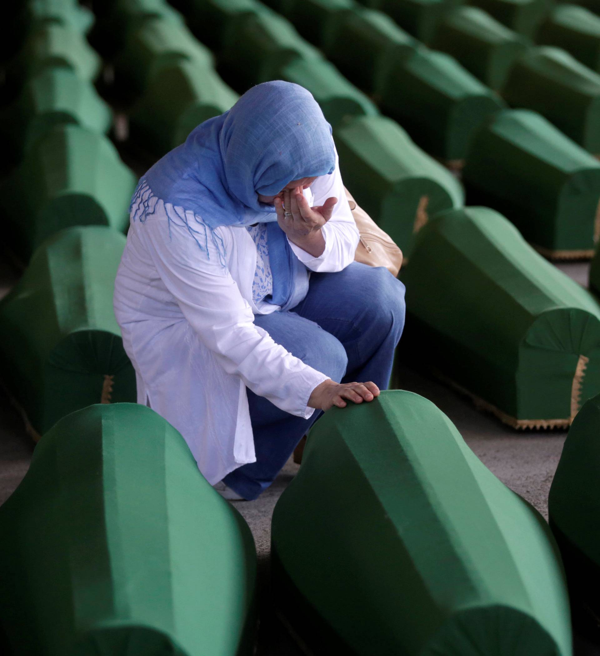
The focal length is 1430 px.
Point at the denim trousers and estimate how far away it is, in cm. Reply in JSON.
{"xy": [329, 346], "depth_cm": 326.3}
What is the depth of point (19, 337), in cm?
371.7
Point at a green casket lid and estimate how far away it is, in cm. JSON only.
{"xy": [393, 176], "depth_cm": 457.0}
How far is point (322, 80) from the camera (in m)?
5.750
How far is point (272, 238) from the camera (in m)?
3.332
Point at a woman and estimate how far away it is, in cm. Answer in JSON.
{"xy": [252, 288], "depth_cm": 325.5}
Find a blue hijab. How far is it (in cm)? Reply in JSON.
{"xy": [246, 169], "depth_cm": 302.8}
